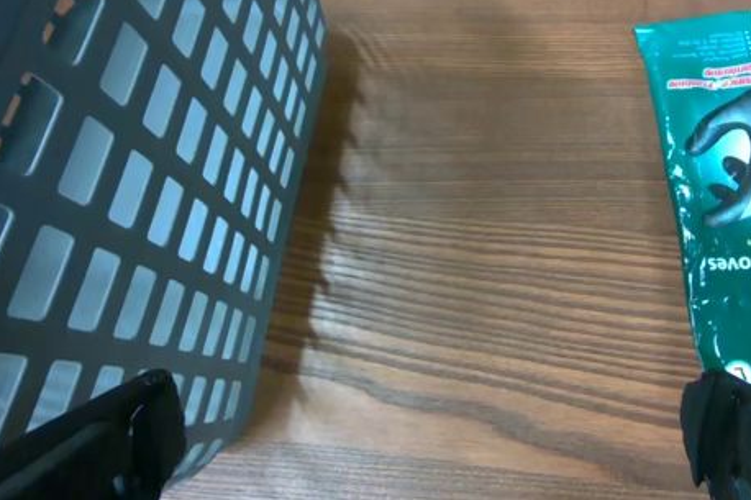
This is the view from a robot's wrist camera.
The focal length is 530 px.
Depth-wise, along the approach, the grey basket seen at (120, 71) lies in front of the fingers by 11 centimeters.
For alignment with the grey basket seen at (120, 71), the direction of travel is left.
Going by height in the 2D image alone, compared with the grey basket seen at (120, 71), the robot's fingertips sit lower.
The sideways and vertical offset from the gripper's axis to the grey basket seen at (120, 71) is 11 centimeters to the left and 4 centimeters up.
